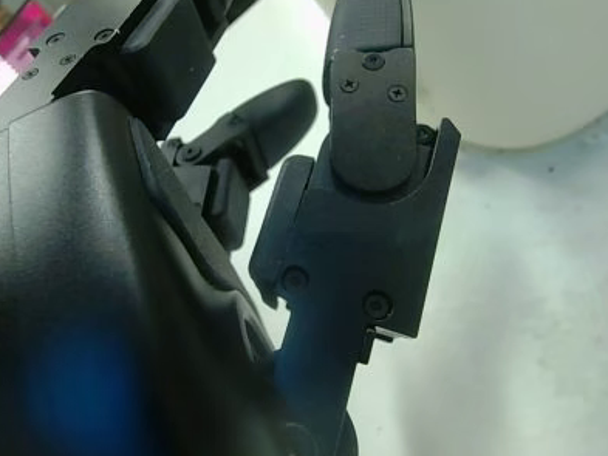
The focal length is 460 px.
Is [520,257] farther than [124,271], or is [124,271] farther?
[520,257]

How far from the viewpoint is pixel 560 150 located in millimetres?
180

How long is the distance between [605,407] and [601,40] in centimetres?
11.3

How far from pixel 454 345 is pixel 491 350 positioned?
13 millimetres

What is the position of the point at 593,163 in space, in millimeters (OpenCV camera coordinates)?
(102, -23, 169)

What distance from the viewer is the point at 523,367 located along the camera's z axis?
0.483 feet

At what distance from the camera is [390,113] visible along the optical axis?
0.086 metres

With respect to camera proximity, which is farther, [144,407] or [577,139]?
[577,139]

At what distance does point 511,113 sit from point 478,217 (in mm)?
42

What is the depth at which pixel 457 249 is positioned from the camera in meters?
0.187

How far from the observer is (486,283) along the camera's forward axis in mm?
171

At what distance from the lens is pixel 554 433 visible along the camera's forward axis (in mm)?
133

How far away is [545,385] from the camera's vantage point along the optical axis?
0.461ft

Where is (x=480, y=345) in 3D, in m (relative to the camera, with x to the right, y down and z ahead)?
(0.059, 0.039, 0.160)

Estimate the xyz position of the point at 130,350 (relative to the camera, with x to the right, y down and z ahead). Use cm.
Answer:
(-1.8, 1.3, 4.8)

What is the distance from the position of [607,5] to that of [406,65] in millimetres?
105

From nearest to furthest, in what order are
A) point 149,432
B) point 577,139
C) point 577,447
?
point 149,432 < point 577,447 < point 577,139

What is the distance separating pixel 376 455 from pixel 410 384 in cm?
2.7

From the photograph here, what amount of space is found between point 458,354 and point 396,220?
3.91 inches

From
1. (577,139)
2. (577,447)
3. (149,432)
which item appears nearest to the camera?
(149,432)

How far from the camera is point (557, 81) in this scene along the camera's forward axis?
159 mm

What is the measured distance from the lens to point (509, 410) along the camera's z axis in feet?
0.470

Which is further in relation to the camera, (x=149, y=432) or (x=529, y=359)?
(x=529, y=359)
